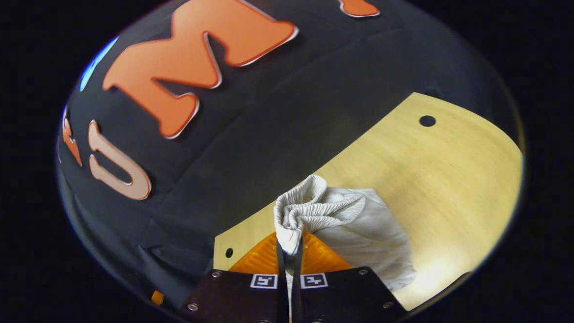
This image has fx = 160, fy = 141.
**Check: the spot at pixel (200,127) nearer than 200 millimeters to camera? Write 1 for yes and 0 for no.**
0

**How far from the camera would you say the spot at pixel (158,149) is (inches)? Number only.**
15.4

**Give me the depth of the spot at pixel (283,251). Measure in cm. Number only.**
9.9

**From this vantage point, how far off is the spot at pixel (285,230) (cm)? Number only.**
10.9

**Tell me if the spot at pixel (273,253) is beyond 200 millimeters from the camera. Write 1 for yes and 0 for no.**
0

